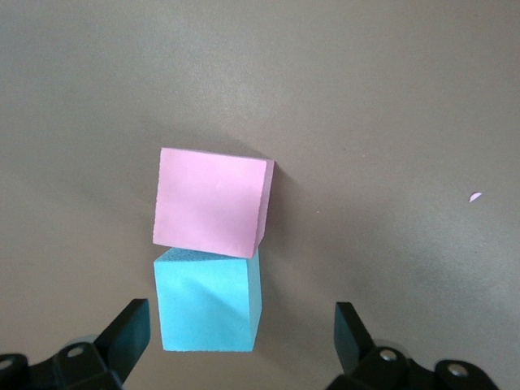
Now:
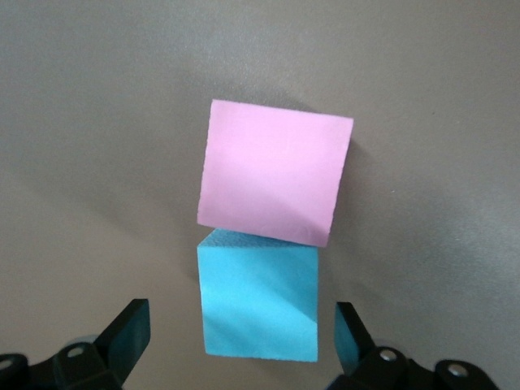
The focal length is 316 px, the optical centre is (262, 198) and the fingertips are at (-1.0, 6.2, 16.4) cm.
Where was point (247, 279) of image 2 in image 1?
[194, 285]
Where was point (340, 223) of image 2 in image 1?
[277, 239]
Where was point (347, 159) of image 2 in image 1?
[275, 188]
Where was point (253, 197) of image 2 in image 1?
[195, 221]
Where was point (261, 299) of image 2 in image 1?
[205, 301]
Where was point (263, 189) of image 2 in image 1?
[202, 215]
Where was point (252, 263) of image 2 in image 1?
[197, 273]
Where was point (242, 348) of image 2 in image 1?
[193, 343]
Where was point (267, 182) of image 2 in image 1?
[205, 210]
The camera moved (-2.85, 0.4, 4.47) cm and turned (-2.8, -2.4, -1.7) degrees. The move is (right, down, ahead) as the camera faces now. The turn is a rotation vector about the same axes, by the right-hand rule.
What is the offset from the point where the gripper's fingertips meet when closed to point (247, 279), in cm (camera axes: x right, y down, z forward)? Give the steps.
Match in image 1: (194, 285)
Lens distortion: small
Corrected for the turn = (194, 285) rotated by (2.8, 2.4, 1.7) degrees = (206, 266)
Parallax in x = 206 − 247 = -41 px
Pixels from centre = 206 − 262 = -56 px
Depth = (focal length × move right − pixels from centre × move ahead) / parallax = (316 × (-2.85) − (-56) × 4.47) / (-41) = (-900.6 − (-250.32)) / (-41) = -650.28 / (-41) = 15.9 cm
Right of the camera = (x − centre x) × depth / focal length = (247 − 262) × 15.9 / 316 = -0.8 cm
Down from the camera = (y − centre y) × depth / focal length = (279 − 198) × 15.9 / 316 = 4.1 cm
Offset = (right, down, depth) − fingertips = (-0.8, 4.1, 15.9) − (-1.0, 6.2, 16.4) = (0.2, -2.1, -0.5) cm
Would closing now pinch that exact spot? no
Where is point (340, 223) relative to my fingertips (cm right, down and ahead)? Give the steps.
Match in image 1: (277, 239)
Lens distortion: small
Corrected for the turn = (277, 239) rotated by (2.8, 2.4, 1.7) degrees = (289, 224)
Parallax in x = 289 − 340 = -51 px
Pixels from centre = 289 − 262 = 27 px
Depth = (focal length × move right − pixels from centre × move ahead) / parallax = (316 × (-2.85) − 27 × 4.47) / (-51) = (-900.6 − 120.69) / (-51) = -1021.29 / (-51) = 20.0 cm
Right of the camera = (x − centre x) × depth / focal length = (340 − 262) × 20.0 / 316 = 4.9 cm
Down from the camera = (y − centre y) × depth / focal length = (223 − 198) × 20.0 / 316 = 1.6 cm
Offset = (right, down, depth) − fingertips = (4.9, 1.6, 20.0) − (-1.0, 6.2, 16.4) = (5.9, -4.6, 3.6) cm
Would closing now pinch that exact spot? no
